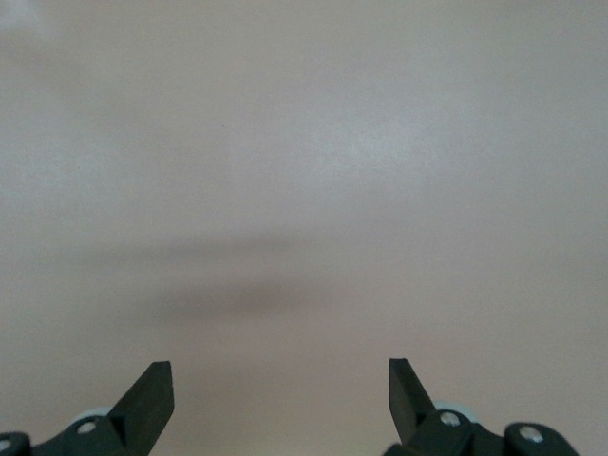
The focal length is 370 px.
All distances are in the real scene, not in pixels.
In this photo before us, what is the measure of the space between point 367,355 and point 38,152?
64.7 cm

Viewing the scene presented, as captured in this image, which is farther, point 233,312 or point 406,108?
point 233,312

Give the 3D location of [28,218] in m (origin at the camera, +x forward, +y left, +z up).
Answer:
(0.612, 0.468, 0.018)

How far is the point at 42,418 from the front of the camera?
25.70 inches

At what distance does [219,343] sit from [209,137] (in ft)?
1.145

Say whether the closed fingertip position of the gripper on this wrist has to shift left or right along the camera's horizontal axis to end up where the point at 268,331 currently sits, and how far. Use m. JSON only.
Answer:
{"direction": "left", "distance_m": 0.054}

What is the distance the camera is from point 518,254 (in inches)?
24.00

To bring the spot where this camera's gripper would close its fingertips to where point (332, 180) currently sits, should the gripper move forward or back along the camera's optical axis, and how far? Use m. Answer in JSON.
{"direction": "forward", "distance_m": 0.436}

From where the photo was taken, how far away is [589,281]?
0.613m

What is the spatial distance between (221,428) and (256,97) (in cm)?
57.7

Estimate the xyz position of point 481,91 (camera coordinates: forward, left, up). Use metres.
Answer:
(0.581, -0.278, 0.219)

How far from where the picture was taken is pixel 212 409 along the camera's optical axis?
0.649m

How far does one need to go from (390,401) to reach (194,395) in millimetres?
597

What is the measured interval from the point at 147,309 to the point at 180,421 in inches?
8.38

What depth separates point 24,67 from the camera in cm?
58.5

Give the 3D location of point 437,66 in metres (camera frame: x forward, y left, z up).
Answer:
(0.577, -0.207, 0.258)

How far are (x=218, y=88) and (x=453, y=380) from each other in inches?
24.84

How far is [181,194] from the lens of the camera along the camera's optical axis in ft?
1.985

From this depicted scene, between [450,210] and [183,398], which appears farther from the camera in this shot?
[183,398]

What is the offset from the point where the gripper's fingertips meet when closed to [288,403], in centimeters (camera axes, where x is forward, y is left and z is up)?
(48.2, 2.1, -24.7)

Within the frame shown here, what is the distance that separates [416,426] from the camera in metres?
0.115

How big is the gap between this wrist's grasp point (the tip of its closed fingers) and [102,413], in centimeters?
7.1

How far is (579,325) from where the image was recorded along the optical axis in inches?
24.49

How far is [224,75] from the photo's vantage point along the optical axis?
58.2 cm
